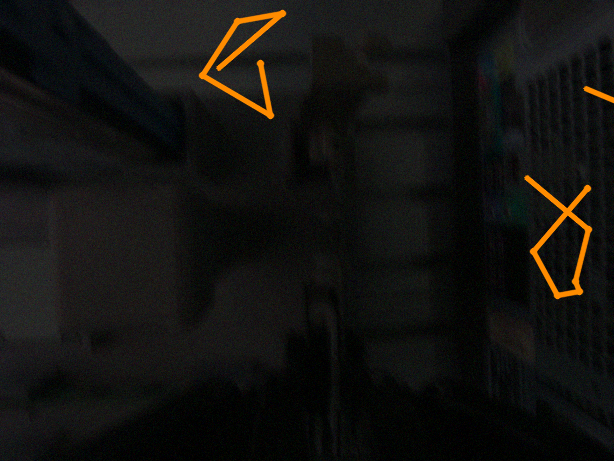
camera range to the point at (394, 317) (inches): 8.8
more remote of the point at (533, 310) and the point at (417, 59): point at (417, 59)
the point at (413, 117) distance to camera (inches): 8.6
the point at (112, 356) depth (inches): 8.3
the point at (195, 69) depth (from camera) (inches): 8.4
